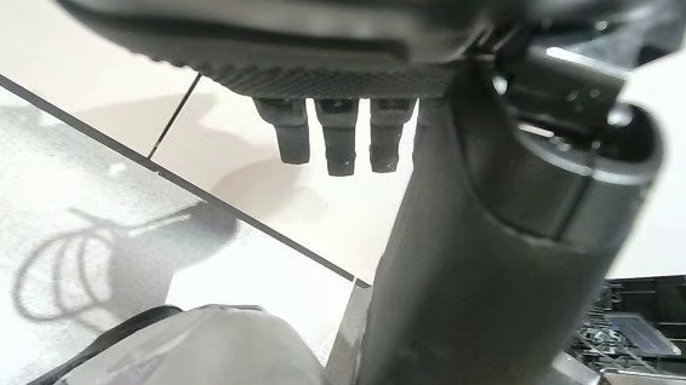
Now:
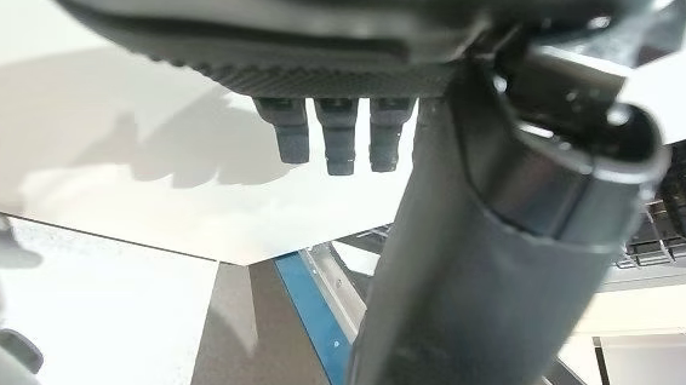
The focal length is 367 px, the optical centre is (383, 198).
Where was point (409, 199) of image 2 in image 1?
on the gripper
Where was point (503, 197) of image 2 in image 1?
on the gripper
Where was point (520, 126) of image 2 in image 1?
on the gripper
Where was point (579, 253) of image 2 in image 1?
on the gripper
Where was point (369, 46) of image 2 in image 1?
on the gripper
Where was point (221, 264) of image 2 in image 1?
[356, 288]
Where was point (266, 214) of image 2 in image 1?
hidden
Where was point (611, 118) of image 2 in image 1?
on the gripper
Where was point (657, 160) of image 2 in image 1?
on the gripper
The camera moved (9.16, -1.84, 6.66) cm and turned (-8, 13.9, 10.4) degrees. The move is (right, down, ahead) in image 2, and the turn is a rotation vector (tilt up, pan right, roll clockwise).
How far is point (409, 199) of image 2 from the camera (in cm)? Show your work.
Match in image 1: it moves with the camera, so can't triangulate
Depth ≈ 6.4 cm
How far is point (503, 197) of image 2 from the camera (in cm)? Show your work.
Match in image 1: it moves with the camera, so can't triangulate
Depth ≈ 4.9 cm
